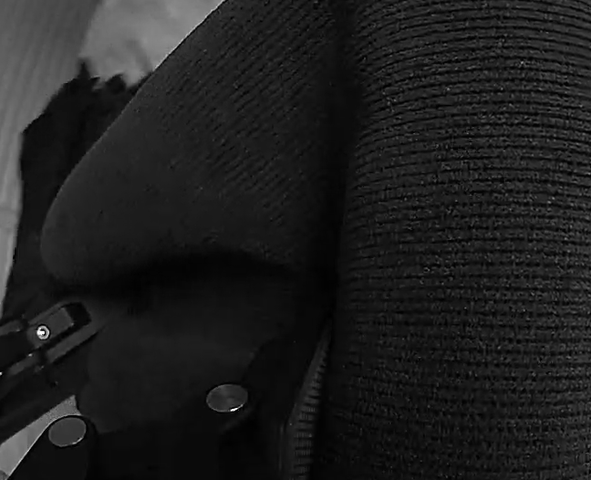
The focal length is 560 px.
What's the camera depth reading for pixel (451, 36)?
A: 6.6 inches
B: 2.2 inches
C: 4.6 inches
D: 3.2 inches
D
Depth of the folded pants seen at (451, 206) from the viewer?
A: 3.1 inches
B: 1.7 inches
A
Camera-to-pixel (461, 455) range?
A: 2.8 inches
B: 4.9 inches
A
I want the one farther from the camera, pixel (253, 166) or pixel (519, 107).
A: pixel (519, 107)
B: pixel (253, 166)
B
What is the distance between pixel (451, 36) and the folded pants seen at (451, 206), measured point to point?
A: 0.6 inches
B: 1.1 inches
B
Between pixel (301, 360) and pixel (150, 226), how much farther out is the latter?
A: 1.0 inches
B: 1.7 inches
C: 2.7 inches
B
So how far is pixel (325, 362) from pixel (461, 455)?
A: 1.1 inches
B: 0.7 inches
A
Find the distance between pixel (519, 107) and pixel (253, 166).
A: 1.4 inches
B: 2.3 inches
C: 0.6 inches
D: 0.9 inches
B
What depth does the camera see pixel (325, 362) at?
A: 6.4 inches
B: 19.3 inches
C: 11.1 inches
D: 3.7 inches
D
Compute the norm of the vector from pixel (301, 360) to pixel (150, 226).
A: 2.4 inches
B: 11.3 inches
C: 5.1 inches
A
